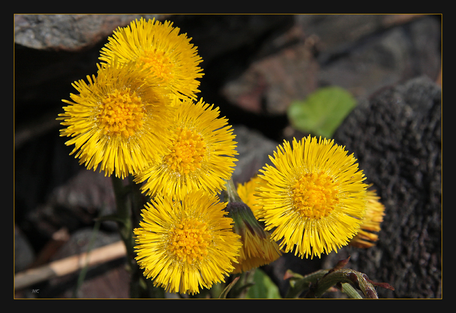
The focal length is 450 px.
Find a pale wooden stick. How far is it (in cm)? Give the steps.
Location: (69, 265)
Endpoints: (14, 282), (124, 247)
Apparent size = sqrt((124 - 14)^2 + (282 - 247)^2) = 115 px
Actual size: about 4.6 cm
Distance = focal length * actual size / apparent size = 450 * 4.6 / 115 = 18.0 cm
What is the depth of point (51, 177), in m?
0.20
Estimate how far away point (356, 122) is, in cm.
18.0
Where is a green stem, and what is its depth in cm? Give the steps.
Location: (342, 280)
Endpoints: (311, 287), (370, 283)
Apparent size = sqrt((370 - 311)^2 + (287 - 283)^2) = 59 px
Actual size: about 1.5 cm
Distance = focal length * actual size / apparent size = 450 * 1.5 / 59 = 11.4 cm
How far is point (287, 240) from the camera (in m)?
0.11
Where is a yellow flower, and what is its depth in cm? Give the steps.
Location: (312, 197)
Endpoints: (309, 136), (312, 256)
Apparent size = sqrt((312 - 309)^2 + (256 - 136)^2) = 120 px
Actual size: about 3.0 cm
Distance = focal length * actual size / apparent size = 450 * 3.0 / 120 = 11.2 cm
